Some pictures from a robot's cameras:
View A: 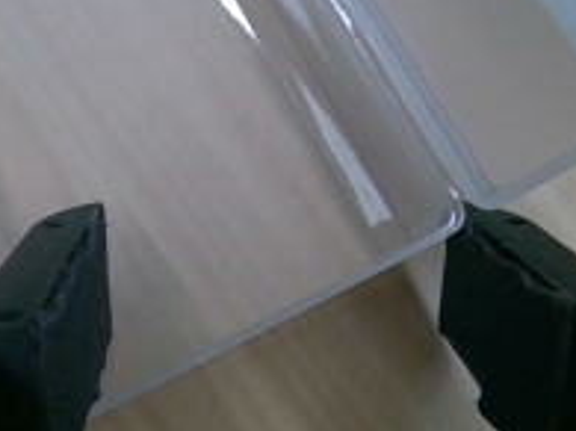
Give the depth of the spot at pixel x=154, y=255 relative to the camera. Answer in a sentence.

I'd say 11.0cm.

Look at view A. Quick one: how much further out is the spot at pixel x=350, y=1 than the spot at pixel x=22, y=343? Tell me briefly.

Approximately 6.8cm.

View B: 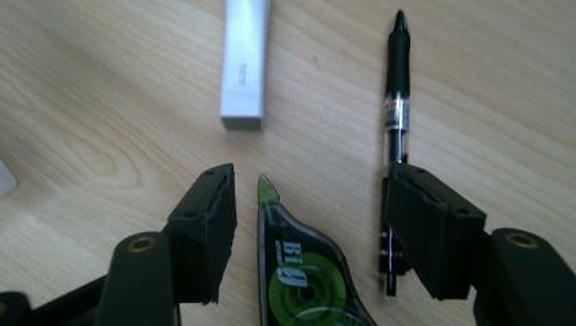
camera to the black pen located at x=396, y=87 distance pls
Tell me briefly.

Approximately 15.0cm.

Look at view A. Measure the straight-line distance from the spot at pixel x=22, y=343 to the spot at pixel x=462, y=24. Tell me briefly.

Somewhere around 10.5cm.

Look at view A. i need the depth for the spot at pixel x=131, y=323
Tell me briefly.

10.6cm, roughly.

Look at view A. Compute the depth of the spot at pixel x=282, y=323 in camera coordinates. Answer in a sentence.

The spot at pixel x=282, y=323 sits about 11.0cm away.

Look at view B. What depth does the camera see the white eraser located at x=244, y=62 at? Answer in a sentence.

Its depth is about 13.6cm.

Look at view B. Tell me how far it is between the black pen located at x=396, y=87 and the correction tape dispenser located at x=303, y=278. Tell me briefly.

About 10.3cm.

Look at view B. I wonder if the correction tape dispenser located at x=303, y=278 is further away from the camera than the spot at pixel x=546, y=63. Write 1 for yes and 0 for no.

0

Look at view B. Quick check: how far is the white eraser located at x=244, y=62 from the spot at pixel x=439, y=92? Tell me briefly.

About 10.6cm apart.

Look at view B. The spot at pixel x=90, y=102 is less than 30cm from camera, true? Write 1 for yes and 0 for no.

1

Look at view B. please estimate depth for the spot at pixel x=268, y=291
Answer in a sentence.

The camera is 11.6cm from the spot at pixel x=268, y=291.

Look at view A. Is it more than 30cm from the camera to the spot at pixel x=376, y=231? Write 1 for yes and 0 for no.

0

